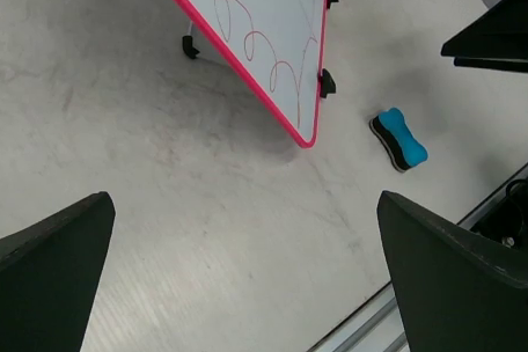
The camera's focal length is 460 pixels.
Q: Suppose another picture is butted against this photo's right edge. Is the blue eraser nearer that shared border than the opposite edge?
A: yes
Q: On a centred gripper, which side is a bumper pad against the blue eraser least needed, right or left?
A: left
